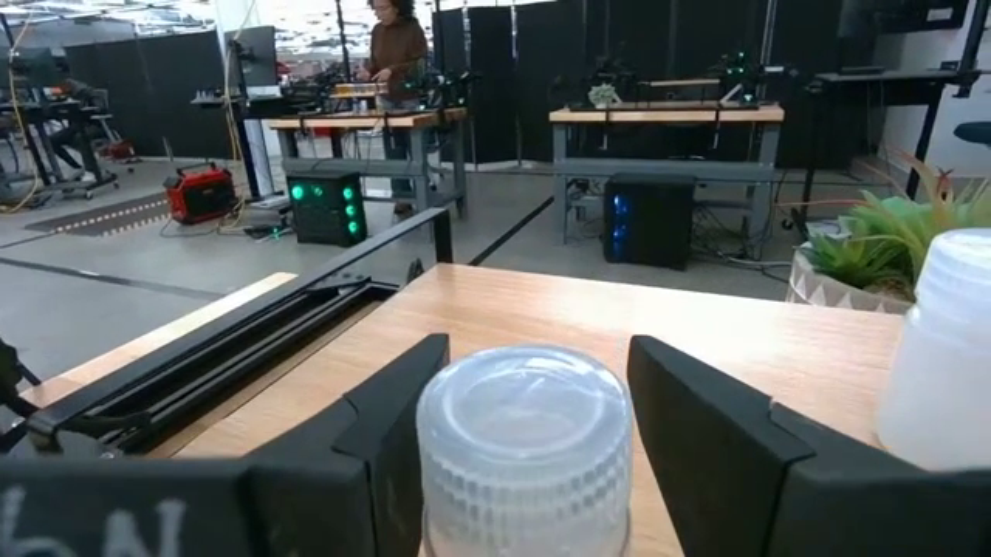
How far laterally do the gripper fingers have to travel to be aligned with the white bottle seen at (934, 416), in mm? 102 mm to the right to line up with the white bottle seen at (934, 416).
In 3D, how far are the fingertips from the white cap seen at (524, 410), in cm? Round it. About 3 cm straight-line.
